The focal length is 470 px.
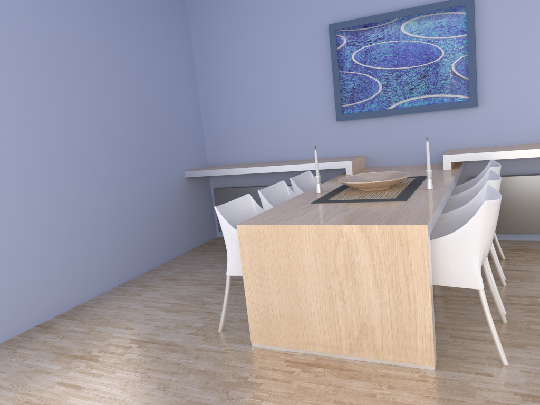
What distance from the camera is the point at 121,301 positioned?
3.66 m

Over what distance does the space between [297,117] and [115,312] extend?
257 cm

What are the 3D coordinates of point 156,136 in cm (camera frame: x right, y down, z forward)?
(-111, -64, 458)

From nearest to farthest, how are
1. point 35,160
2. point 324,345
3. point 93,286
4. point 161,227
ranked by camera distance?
1. point 324,345
2. point 35,160
3. point 93,286
4. point 161,227

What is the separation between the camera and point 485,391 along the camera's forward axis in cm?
204

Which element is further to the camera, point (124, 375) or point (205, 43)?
point (205, 43)

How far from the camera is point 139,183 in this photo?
435 cm

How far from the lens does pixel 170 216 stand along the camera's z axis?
4740mm

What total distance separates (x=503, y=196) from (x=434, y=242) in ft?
6.98

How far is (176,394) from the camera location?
2280mm

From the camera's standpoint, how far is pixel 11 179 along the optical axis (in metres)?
3.22

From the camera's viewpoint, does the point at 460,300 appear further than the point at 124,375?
Yes

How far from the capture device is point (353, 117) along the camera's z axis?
4.46 metres

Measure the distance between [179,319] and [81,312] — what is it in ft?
2.86

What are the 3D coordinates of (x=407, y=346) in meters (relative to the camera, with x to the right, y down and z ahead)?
(0.67, 0.70, 2.28)

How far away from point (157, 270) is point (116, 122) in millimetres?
1409

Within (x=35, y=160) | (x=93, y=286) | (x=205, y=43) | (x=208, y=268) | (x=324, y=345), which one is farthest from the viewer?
(x=205, y=43)

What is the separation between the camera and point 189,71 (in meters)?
5.08

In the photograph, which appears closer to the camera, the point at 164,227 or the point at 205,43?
the point at 164,227

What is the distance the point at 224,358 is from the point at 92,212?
191 cm

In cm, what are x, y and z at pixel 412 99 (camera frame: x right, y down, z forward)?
(127, -92, 420)

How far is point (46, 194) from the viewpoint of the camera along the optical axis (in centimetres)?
345

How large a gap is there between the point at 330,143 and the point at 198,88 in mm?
1655
